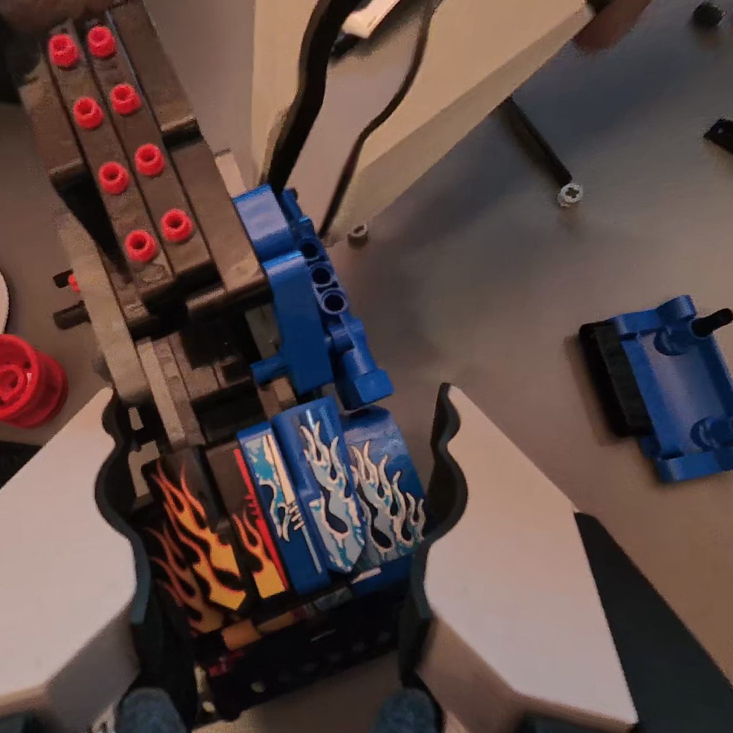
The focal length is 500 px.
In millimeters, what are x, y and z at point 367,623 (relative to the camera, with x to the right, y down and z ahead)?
(0, 70, 127)

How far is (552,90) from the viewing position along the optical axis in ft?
0.731

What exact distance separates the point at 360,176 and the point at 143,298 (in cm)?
5.6

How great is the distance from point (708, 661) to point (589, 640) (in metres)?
0.014

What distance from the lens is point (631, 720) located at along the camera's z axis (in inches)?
2.31

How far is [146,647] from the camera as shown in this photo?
0.064 metres

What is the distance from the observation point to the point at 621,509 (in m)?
0.172

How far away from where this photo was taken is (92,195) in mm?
101

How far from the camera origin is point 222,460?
10.3 centimetres

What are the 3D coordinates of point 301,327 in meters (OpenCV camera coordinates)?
(-0.015, -0.007, 0.104)

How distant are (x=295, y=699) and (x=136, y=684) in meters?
0.100

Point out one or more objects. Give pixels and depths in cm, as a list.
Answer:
- red wheel hub (8, 380): 16.4 cm
- grey counter (726, 572): 16.8 cm

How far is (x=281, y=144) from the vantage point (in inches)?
4.66

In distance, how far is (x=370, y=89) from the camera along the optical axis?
221 mm
